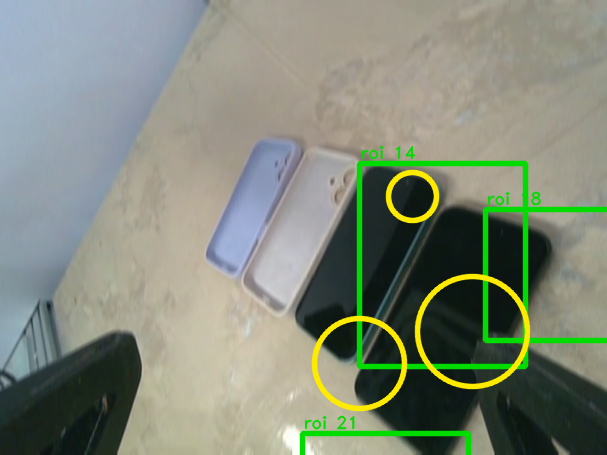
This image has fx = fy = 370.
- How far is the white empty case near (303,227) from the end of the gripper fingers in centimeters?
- around 24.5 centimetres
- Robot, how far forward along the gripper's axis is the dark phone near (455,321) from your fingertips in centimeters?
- around 10.5 centimetres
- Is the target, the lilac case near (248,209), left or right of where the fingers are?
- left
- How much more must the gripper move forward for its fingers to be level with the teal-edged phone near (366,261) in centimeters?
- around 16.8 centimetres
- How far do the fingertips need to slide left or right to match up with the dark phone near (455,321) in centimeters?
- 9.0 centimetres to the right
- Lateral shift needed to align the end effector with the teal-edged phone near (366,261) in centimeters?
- 4.4 centimetres to the right
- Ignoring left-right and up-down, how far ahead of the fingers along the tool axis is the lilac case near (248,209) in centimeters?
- around 29.6 centimetres
